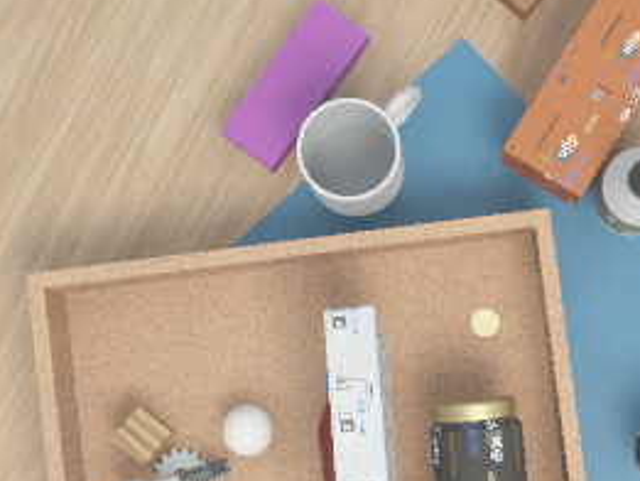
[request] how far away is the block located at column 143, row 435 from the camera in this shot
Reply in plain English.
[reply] The depth is 135 centimeters.
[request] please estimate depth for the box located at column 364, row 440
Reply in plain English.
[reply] Maybe 121 centimeters.
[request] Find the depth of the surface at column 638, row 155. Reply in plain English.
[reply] The camera is 126 centimeters from the surface at column 638, row 155.
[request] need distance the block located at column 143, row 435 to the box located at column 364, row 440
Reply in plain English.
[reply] approx 21 centimeters
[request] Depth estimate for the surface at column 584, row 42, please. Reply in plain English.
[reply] Approximately 131 centimeters.
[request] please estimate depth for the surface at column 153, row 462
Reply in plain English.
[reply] That's 138 centimeters.
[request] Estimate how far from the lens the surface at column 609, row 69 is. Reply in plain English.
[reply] I'd say 131 centimeters.
